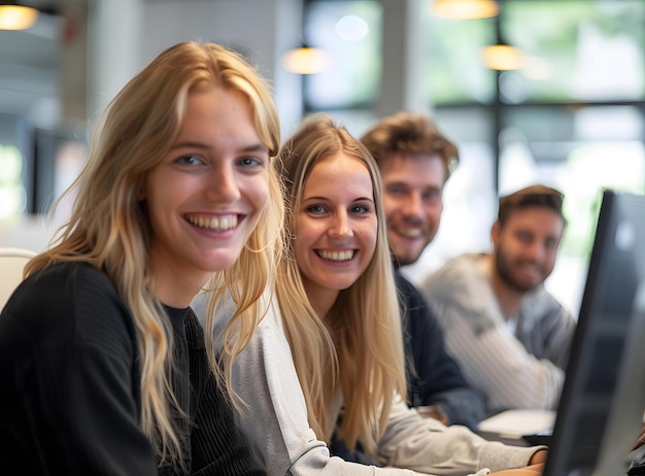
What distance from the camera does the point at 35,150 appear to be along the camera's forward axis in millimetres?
5789

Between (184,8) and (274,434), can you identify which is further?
(184,8)

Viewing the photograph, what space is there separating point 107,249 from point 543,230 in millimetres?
2028

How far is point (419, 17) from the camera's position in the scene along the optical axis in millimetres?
7785

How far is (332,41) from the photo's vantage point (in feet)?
29.3

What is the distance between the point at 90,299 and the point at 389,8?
696cm

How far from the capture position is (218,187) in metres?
1.25

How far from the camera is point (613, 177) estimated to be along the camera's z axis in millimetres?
7906

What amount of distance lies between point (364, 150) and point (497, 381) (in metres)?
1.23

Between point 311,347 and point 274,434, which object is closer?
point 274,434

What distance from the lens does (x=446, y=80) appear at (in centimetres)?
835

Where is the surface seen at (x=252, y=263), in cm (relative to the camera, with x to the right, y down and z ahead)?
(-11, 4, 147)

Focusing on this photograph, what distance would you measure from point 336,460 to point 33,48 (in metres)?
6.44

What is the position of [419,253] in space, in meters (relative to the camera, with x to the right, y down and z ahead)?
(0.29, 0.05, 2.83)

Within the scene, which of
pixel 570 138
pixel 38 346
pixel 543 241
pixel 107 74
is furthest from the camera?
pixel 570 138

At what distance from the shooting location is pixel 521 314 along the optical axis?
3148 mm

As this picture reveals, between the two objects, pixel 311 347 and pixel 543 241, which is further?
pixel 543 241

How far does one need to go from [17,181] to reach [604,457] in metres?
7.02

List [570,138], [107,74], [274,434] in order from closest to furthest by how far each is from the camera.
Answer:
1. [274,434]
2. [107,74]
3. [570,138]

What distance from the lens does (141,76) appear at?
49.6 inches

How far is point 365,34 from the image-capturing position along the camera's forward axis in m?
8.74

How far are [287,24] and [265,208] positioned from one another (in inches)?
299

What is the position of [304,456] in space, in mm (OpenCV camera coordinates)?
(-27, 329, 1404)
